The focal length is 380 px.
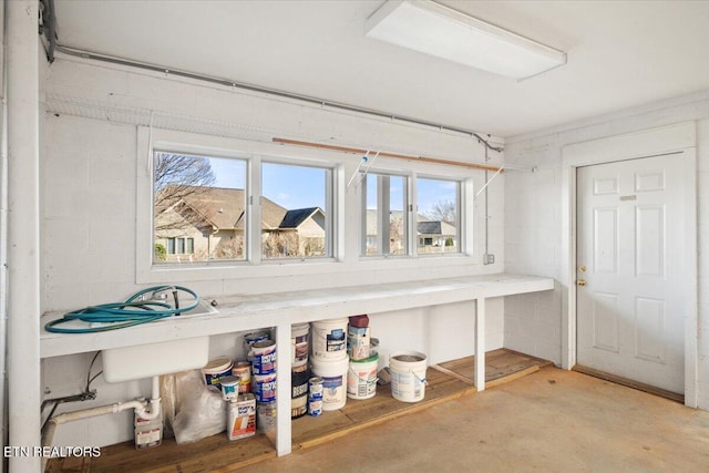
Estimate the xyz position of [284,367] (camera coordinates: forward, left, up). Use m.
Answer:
(2.41, 0.44, -0.83)

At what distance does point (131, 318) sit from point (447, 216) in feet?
10.6

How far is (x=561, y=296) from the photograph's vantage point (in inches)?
154

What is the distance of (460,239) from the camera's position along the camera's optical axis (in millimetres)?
4332

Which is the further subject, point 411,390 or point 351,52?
point 411,390

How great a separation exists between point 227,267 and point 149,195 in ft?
2.34

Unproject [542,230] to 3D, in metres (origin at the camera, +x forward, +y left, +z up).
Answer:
(4.10, -2.02, 0.06)

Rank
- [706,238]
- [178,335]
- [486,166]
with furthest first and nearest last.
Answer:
[486,166] > [706,238] > [178,335]

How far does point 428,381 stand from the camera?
11.5 ft

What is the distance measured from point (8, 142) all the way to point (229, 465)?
1.99 metres

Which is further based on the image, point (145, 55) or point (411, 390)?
point (411, 390)

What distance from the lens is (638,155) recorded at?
337 cm

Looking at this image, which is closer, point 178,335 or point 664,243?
point 178,335

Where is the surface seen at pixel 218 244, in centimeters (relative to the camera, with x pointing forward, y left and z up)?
(293, 104, -6)

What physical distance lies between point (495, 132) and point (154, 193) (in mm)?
3443

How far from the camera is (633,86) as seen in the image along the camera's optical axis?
290cm

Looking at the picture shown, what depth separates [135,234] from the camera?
8.21 feet

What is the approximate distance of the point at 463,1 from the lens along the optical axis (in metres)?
1.84

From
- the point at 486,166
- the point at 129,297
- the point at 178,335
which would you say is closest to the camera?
the point at 178,335

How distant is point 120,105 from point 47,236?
3.01 ft

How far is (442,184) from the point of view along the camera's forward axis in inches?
167

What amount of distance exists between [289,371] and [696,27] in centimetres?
300

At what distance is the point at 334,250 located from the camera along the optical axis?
3.42m
